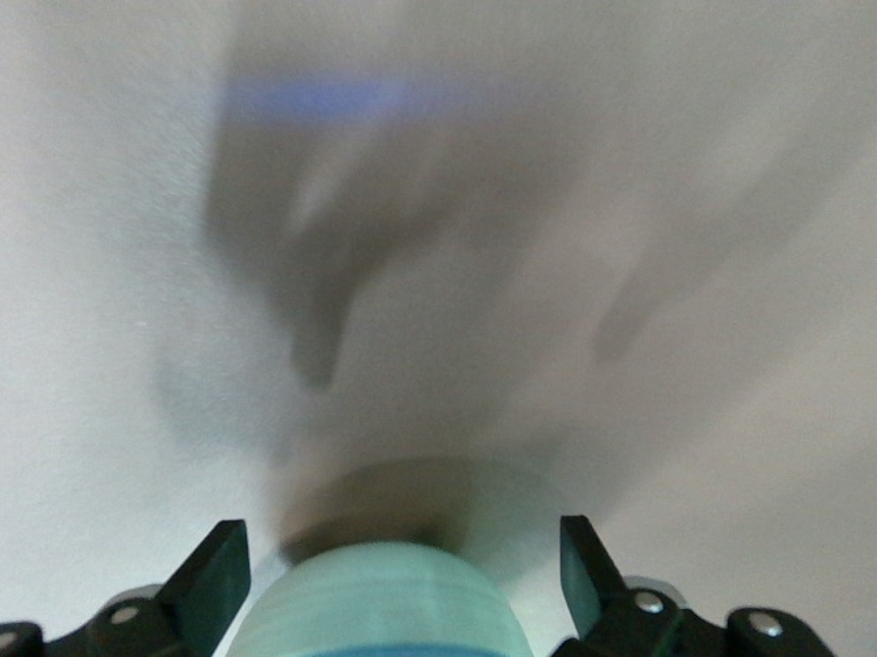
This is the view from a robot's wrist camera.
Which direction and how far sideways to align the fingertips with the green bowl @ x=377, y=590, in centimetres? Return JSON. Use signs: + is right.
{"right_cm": -1.2}
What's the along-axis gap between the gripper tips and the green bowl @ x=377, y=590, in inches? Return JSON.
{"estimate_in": 0.9}
